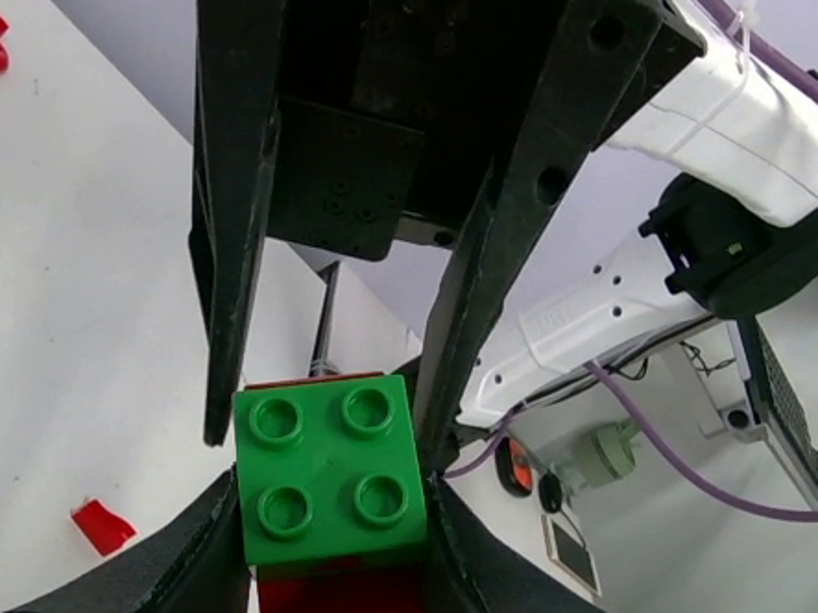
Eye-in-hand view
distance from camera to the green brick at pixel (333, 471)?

about 4.8 inches

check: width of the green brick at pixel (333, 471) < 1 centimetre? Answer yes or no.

no

